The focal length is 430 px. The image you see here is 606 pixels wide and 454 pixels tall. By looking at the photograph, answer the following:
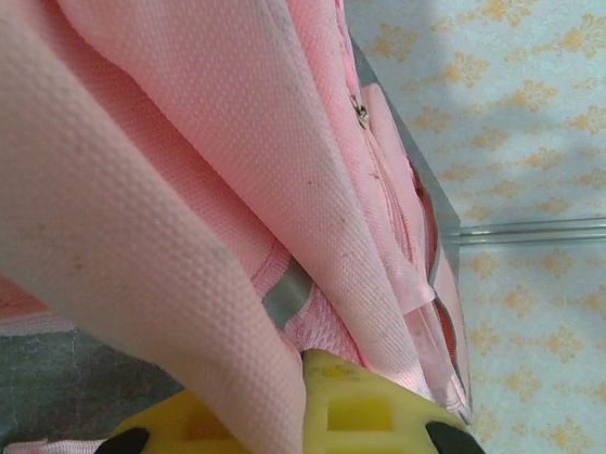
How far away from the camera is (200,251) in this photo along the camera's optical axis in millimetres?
52

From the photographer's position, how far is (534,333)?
0.74 metres

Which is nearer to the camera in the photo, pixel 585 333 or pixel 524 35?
pixel 524 35

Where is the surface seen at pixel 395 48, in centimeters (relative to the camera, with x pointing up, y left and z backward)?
(20.9, -10.8, -49.4)

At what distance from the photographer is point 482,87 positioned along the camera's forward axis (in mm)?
527

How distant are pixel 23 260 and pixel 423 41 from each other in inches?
20.12

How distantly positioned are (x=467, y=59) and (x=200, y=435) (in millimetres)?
526

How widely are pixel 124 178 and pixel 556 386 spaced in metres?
0.82

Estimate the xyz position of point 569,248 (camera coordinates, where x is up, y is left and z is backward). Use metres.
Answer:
(-0.039, -0.477, -0.768)

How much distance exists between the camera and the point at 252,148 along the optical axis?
0.07 metres

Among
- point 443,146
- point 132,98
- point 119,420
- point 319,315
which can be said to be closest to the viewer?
point 132,98

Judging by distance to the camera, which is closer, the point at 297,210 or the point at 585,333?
the point at 297,210

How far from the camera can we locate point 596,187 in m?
0.67

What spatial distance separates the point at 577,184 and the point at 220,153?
749 mm

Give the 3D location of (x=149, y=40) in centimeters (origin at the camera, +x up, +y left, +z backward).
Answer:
(2.7, 2.3, -6.1)

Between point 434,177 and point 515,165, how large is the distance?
0.12 m

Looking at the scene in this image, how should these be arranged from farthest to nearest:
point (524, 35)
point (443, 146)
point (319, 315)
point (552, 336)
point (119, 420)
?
point (552, 336)
point (443, 146)
point (524, 35)
point (119, 420)
point (319, 315)

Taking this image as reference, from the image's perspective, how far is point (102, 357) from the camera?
20.9cm

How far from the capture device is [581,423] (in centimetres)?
65.7

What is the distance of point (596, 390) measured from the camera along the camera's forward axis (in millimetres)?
663

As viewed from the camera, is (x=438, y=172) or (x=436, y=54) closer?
(x=436, y=54)

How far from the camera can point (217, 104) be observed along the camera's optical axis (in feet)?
0.22

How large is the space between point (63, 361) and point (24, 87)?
0.610ft
